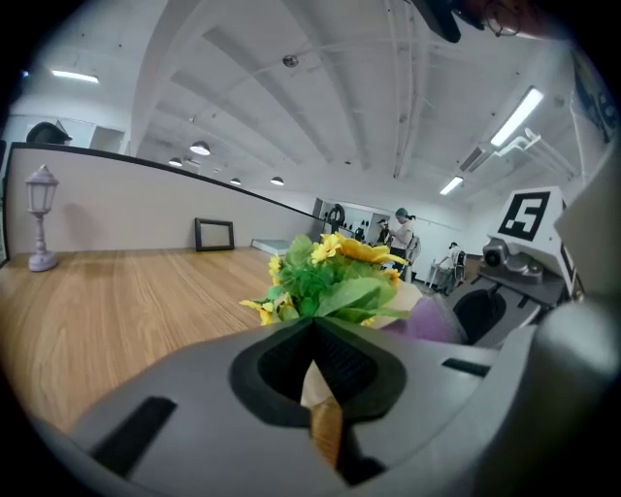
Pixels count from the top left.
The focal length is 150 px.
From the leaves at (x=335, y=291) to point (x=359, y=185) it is 5.89m.
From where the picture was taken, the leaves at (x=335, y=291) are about 0.13m away.
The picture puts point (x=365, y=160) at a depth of 4.41m.
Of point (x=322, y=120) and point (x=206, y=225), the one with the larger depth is point (x=322, y=120).
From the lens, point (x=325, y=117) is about 2.92m away.
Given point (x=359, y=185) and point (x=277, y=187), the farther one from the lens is point (x=277, y=187).
